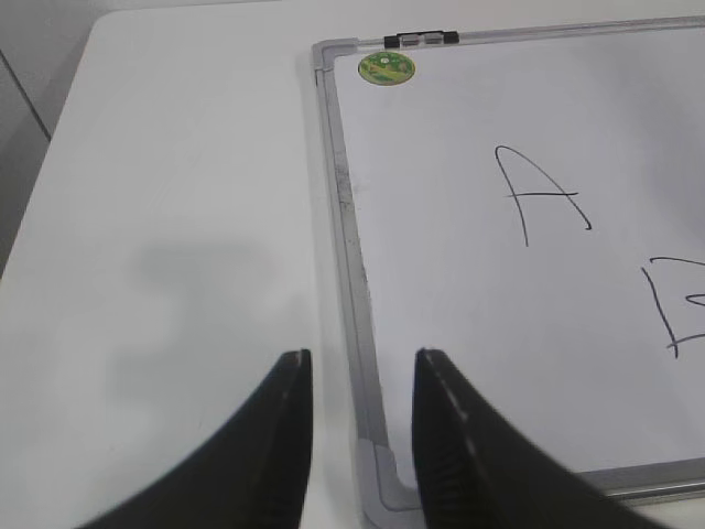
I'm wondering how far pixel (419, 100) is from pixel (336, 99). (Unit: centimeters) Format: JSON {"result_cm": 8.3}
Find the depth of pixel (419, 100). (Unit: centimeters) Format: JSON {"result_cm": 54.3}
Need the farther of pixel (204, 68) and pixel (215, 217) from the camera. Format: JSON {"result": "pixel (204, 68)"}
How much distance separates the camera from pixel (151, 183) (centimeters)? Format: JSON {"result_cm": 47.5}
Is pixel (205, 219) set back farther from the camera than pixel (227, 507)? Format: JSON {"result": true}
